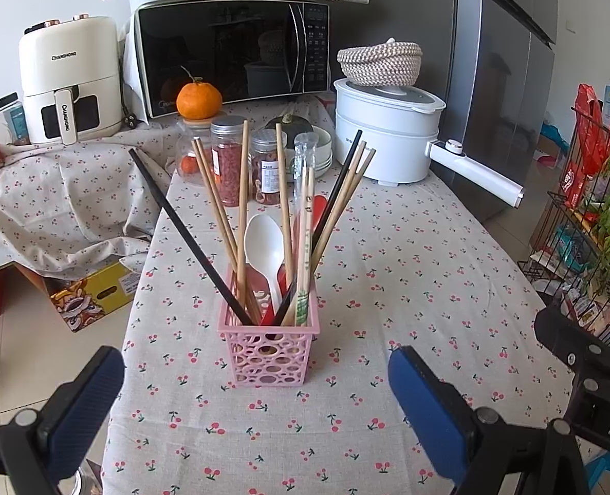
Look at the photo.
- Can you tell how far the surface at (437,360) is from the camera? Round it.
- 13 in
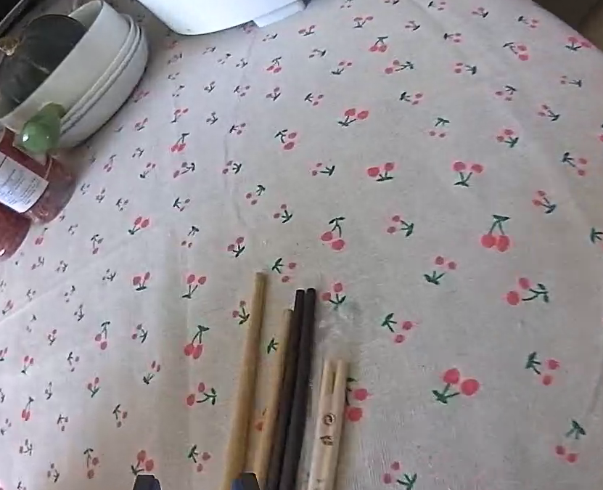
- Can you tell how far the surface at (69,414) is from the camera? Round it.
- 9 in
